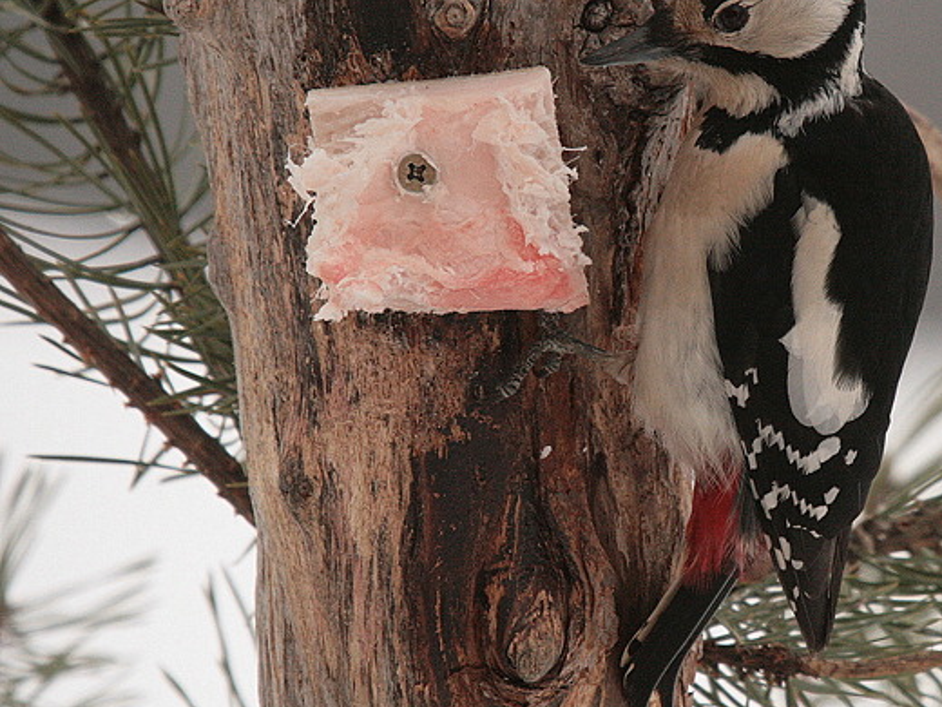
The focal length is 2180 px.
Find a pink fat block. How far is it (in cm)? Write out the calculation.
Pixel: (441, 198)
Edge pixels: (288, 176), (578, 227)
Apparent size = sqrt((578 - 288)**2 + (227 - 176)**2) = 294 px
Physical size ~ 7.6 cm
Depth = focal length * physical size / apparent size = 2180 * 7.6 / 294 = 56.4 cm
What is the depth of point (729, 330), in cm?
62.2
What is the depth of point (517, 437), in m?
0.578
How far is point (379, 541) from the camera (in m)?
0.572
